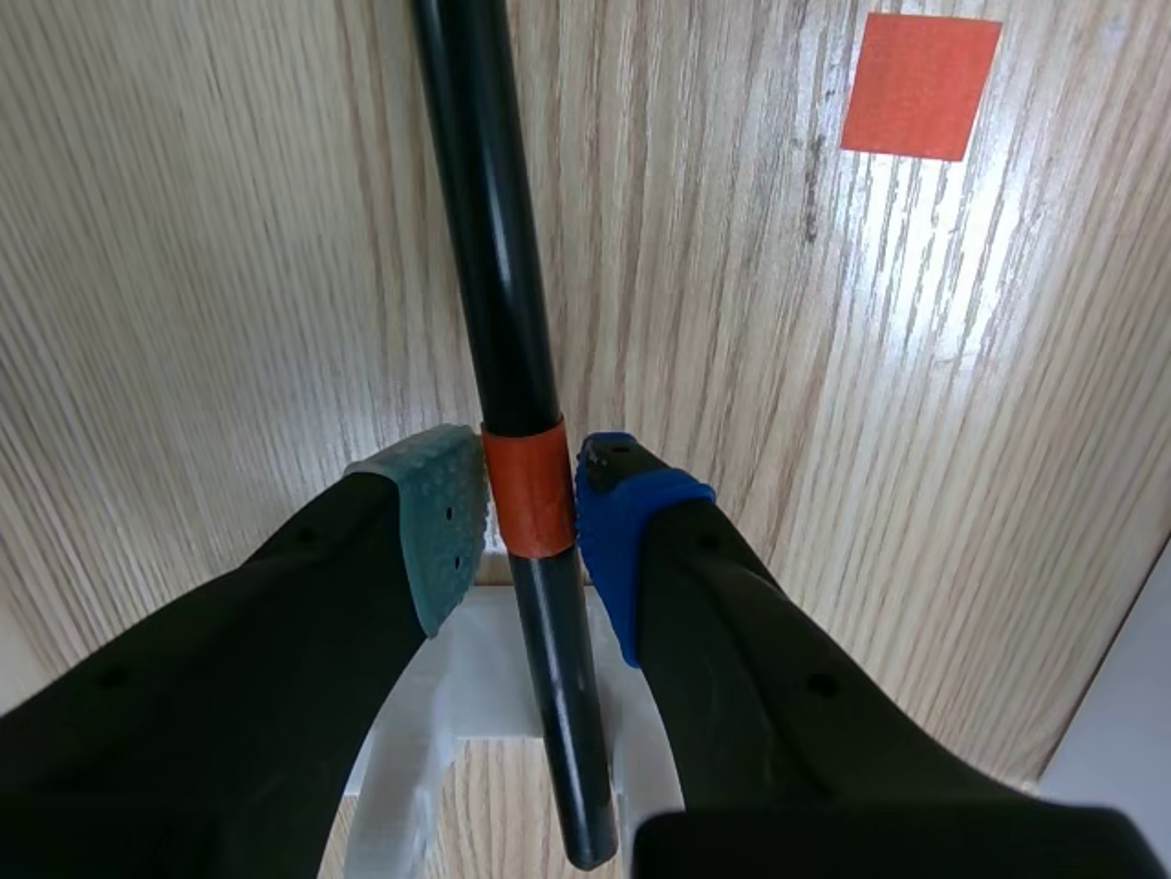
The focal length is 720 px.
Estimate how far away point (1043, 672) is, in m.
0.175
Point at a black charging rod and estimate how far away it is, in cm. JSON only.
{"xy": [480, 240], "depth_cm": 9.1}
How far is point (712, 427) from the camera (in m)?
0.136
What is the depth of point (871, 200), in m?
0.114
